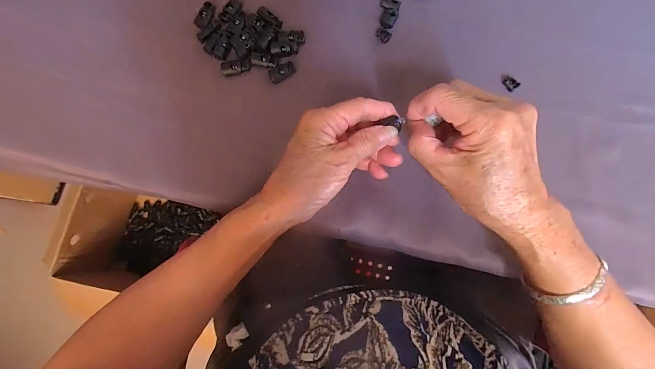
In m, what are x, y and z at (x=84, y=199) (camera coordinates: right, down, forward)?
(-0.519, 0.032, 0.655)

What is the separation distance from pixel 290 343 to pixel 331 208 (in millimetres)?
127

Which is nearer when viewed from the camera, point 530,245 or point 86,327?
point 530,245

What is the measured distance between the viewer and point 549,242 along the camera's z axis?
0.685ft

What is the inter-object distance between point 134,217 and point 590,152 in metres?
0.942

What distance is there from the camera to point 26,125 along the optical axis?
33.61 inches

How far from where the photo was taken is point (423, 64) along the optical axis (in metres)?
0.323

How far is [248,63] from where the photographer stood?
12.51 inches

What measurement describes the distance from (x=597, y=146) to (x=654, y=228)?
9.3 centimetres

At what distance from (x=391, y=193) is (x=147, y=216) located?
762 millimetres

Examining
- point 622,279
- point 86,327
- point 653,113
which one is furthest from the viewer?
point 653,113

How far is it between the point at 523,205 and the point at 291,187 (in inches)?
6.30

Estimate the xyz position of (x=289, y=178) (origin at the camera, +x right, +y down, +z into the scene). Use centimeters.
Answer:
(-2.8, -0.4, 23.0)

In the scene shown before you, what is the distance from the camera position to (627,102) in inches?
12.66

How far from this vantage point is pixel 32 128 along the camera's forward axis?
0.870 metres

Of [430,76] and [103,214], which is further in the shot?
[103,214]

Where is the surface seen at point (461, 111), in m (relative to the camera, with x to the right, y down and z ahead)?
(0.090, -0.049, 0.206)

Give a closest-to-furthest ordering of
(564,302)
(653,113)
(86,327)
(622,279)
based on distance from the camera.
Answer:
(564,302) → (86,327) → (622,279) → (653,113)

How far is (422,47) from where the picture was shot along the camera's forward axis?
0.325 meters

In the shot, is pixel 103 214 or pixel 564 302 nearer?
pixel 564 302

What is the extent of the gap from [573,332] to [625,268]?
119 millimetres

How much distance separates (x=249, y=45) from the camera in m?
0.320

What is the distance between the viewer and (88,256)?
0.715 meters
